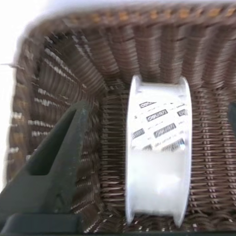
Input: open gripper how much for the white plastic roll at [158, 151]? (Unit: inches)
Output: 1.5 inches
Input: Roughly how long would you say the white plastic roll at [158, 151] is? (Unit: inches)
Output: 3.5 inches
